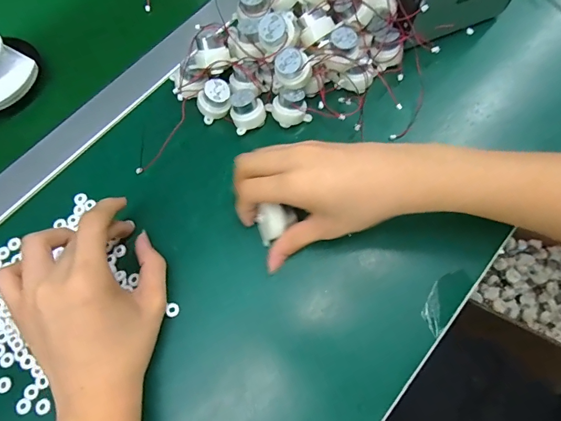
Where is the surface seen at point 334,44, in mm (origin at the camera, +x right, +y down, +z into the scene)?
(47, -147, 345)

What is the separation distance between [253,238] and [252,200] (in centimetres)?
6.1

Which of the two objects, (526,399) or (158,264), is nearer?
(158,264)

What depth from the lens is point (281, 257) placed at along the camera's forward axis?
322mm

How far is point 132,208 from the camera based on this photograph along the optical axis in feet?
1.14

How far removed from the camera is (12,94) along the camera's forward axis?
376 mm

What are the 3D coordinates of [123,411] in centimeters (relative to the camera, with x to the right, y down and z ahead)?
(-10.5, 13.4, 26.2)

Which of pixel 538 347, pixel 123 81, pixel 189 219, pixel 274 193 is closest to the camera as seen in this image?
pixel 274 193

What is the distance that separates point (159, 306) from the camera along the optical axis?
299 millimetres

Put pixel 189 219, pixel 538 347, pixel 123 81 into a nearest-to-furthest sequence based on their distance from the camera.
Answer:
pixel 189 219, pixel 123 81, pixel 538 347

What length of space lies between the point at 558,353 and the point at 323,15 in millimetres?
688

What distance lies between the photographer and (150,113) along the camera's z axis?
0.38 metres

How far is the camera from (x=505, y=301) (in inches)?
37.59

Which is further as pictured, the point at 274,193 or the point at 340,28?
the point at 340,28

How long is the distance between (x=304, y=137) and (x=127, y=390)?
254 millimetres

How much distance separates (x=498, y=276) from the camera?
982 mm

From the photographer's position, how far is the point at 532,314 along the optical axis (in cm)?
91.9

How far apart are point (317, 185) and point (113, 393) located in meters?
0.20

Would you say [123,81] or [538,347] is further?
[538,347]

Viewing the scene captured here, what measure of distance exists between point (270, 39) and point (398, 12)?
0.441 ft

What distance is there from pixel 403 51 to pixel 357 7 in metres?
0.07

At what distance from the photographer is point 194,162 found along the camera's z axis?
1.202 ft

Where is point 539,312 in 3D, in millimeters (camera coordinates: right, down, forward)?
(607, 239, 917)
